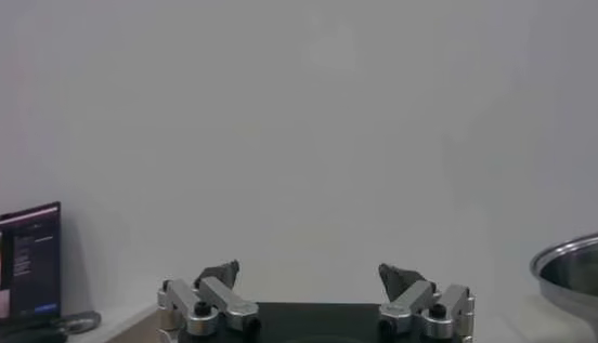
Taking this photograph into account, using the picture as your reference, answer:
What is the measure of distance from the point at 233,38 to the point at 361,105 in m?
0.29

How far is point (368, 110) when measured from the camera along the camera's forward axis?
26.05 inches

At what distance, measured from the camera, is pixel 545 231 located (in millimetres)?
600

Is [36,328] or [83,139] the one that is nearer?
[36,328]

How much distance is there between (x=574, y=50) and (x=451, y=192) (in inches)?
12.08

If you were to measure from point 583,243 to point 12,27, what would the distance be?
3.752 feet

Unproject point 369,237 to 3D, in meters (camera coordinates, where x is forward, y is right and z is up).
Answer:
(0.656, 0.131, -0.122)

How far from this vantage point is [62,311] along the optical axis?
77.0cm

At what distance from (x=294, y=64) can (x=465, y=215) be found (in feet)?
1.38

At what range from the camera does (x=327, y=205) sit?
2.206 feet

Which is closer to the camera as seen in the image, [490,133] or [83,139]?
[490,133]

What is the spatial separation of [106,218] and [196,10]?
0.48m

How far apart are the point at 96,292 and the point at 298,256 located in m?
0.46

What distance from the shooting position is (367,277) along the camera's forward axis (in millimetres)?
656

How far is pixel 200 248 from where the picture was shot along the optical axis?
72.0 centimetres

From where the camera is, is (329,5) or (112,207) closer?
(329,5)

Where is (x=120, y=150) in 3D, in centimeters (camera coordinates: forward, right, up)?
(75.8, -38.2, 4.4)

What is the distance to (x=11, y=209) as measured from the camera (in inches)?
31.85

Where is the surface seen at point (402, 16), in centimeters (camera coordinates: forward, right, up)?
(65.5, 18.8, 28.1)

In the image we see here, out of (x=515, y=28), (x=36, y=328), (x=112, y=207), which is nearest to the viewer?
(x=36, y=328)

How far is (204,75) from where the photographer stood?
726 millimetres

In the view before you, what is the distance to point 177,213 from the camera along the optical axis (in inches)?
28.77

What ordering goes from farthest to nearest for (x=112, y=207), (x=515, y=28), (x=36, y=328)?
1. (x=112, y=207)
2. (x=515, y=28)
3. (x=36, y=328)
